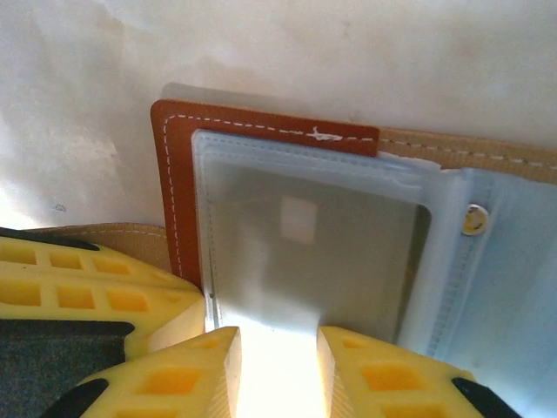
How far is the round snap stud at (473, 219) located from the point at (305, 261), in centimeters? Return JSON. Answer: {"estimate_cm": 3.9}
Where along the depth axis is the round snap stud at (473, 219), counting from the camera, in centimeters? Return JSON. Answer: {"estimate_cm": 6.9}
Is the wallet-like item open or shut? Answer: Open
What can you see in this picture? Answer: A brown stitched wallet-like item with clear plastic sleeves and a round metal snap, on a pale surface, with yellow gripper fingers in front.
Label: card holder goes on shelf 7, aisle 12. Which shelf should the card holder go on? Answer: Shelf 7
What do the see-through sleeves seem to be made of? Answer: Clear plastic
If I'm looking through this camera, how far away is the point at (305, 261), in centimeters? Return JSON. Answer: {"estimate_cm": 8.8}
